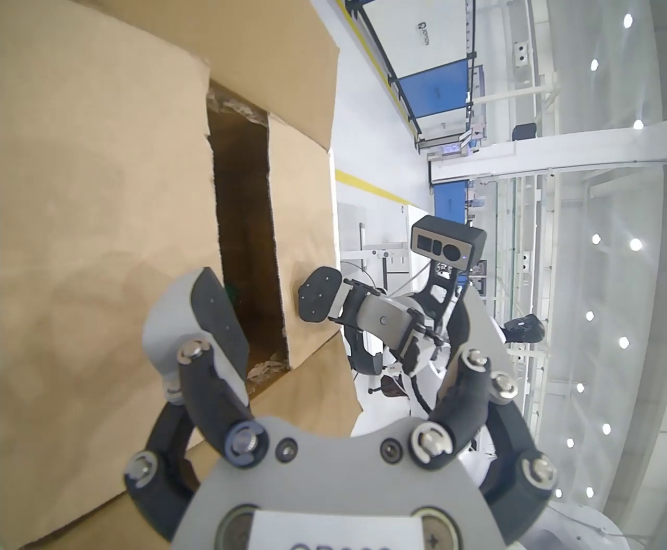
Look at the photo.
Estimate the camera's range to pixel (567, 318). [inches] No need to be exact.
217in

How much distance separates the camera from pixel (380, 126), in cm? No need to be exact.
311cm

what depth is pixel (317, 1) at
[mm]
1747mm

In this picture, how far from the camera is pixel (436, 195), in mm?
5972mm

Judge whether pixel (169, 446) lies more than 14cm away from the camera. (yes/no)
no

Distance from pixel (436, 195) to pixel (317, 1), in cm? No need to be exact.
491cm

